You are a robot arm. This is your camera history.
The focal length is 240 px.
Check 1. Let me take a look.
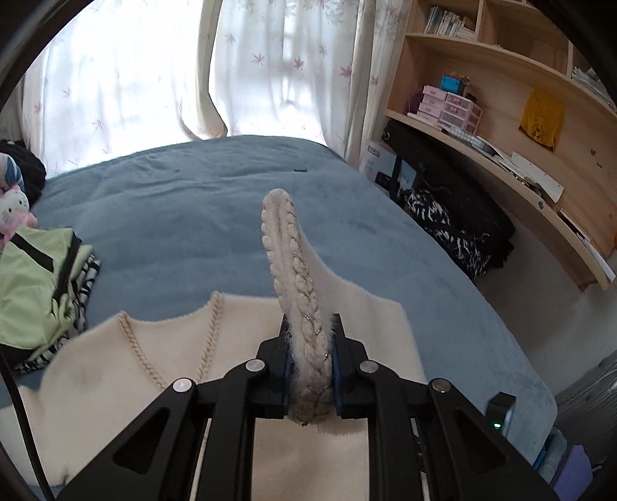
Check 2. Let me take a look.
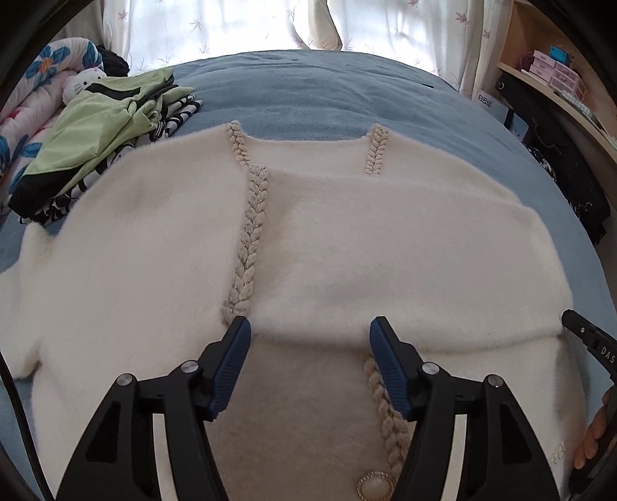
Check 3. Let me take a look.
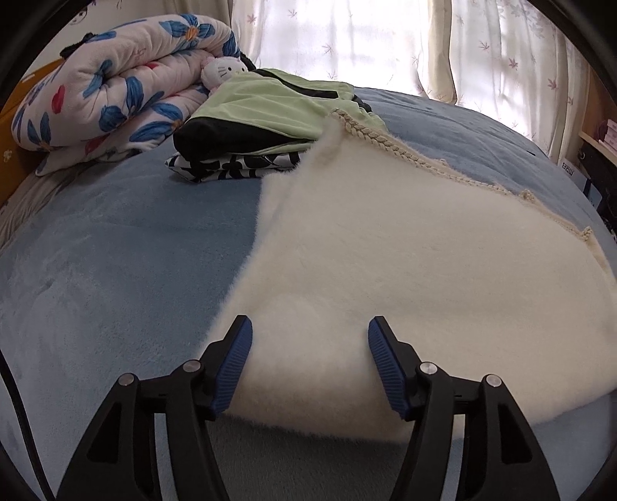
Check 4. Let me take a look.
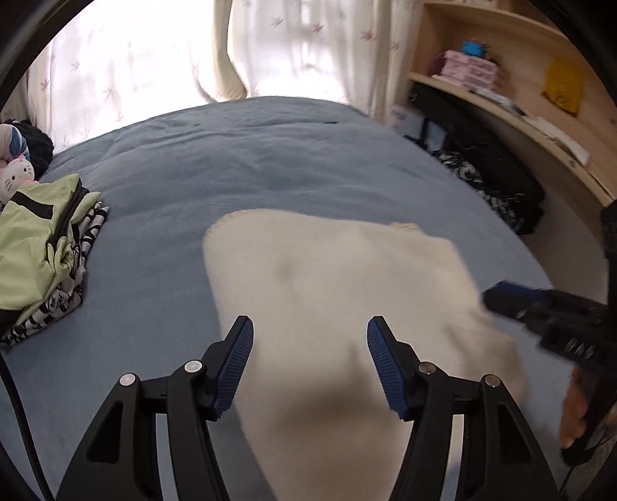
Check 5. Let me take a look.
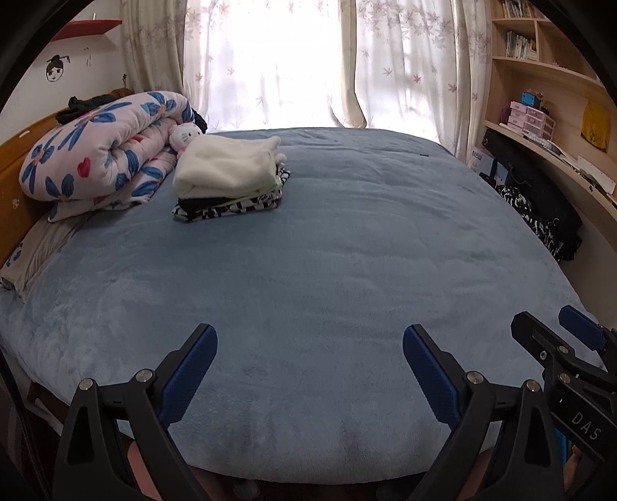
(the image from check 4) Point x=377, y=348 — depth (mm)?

99

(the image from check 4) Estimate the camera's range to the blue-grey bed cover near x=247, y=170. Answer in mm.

422

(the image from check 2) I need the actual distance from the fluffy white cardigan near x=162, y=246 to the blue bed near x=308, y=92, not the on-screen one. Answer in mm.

378

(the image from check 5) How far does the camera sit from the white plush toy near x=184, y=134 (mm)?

782

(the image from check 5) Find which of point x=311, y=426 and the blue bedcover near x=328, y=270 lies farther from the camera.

blue bedcover near x=328, y=270

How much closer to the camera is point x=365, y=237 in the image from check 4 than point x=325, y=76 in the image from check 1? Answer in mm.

595

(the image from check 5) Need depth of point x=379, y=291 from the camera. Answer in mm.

383

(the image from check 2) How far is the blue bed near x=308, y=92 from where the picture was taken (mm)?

355

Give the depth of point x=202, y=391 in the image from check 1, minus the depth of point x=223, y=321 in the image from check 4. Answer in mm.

-103

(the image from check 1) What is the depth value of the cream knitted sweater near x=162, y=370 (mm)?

265

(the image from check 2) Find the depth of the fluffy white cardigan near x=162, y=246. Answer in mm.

155

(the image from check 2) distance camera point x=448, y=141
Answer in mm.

305

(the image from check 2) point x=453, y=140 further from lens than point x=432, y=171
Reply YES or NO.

YES

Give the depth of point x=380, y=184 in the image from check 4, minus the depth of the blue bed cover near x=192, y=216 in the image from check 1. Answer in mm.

-66

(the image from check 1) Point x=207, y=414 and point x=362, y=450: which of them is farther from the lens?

point x=362, y=450

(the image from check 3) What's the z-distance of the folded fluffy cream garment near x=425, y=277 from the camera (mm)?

144

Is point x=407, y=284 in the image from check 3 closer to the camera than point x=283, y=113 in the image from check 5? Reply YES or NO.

YES

